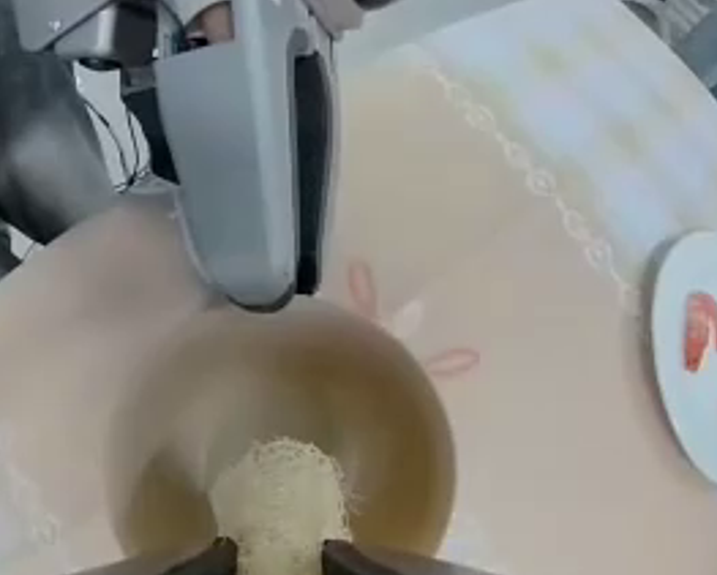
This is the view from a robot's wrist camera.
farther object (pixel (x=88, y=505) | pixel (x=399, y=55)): pixel (x=399, y=55)
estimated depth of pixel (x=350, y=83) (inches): 9.5
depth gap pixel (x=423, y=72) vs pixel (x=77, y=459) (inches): 4.2
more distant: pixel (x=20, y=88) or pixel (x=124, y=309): pixel (x=20, y=88)
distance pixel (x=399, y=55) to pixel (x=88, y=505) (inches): 12.2
